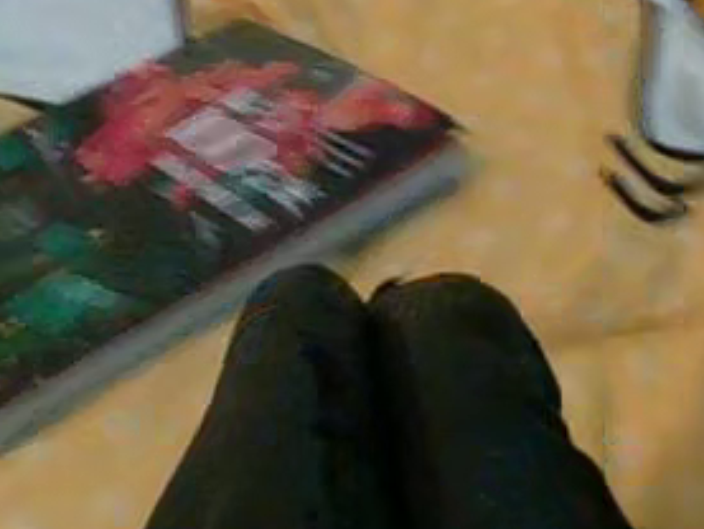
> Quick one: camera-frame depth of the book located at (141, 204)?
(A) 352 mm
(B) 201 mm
(A) 352 mm
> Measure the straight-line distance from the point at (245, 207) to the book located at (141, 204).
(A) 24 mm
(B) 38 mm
(B) 38 mm
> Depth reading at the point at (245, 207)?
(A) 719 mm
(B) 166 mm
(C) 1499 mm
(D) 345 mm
(D) 345 mm
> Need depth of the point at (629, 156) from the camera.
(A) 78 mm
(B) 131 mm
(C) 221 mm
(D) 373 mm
(D) 373 mm
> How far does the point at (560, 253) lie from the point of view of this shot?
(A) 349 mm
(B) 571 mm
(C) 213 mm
(A) 349 mm
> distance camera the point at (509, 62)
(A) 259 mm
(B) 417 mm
(B) 417 mm
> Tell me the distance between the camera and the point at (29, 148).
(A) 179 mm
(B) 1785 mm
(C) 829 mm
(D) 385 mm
(D) 385 mm
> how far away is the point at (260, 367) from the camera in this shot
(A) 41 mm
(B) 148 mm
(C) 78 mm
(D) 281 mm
(C) 78 mm
